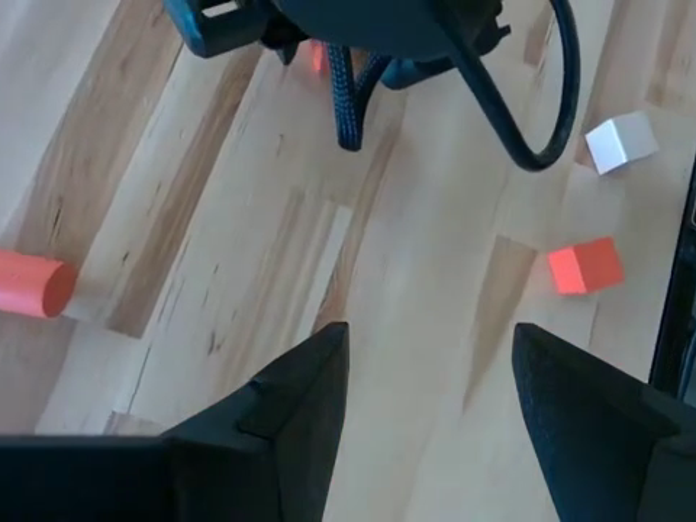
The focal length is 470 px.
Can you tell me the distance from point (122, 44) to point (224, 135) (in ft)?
0.266

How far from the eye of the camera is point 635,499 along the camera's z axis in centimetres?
6.0

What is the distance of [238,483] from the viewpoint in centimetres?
4.5

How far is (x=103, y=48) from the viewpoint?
29.6 cm

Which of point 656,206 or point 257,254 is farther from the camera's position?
point 656,206

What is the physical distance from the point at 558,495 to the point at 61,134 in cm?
31.1

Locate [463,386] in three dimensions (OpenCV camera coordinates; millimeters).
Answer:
(73, 79, 290)

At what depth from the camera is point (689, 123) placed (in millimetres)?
328

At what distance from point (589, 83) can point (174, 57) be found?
0.282 m

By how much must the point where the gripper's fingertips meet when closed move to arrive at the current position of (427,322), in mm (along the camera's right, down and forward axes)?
(29, 19, 185)

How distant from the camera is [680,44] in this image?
13.24 inches

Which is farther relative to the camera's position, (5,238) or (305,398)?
(5,238)

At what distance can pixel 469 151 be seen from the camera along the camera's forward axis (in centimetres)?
30.9

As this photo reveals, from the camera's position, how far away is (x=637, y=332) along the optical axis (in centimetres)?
30.4

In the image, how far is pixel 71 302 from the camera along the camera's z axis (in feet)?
0.903

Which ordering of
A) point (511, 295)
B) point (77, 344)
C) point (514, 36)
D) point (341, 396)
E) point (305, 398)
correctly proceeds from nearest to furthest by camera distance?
point (305, 398)
point (341, 396)
point (77, 344)
point (511, 295)
point (514, 36)

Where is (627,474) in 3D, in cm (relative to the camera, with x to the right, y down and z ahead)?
(3.9, 3.0, 6.2)

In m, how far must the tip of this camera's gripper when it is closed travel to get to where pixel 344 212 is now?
0.197

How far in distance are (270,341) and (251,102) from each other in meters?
0.148

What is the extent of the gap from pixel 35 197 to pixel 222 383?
0.148 metres

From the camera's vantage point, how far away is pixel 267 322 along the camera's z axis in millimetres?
284

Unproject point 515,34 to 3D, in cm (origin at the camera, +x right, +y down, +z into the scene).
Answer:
(11.9, -16.2, 32.4)

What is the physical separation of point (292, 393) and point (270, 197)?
23.3cm

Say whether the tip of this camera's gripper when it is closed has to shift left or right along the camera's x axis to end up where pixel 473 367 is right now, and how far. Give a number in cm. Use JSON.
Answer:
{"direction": "right", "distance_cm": 5.8}

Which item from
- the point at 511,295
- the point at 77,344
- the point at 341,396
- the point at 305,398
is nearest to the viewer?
the point at 305,398

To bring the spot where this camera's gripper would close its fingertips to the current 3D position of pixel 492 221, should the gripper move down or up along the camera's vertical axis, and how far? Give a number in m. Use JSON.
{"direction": "up", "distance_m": 0.046}

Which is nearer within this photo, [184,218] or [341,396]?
[341,396]
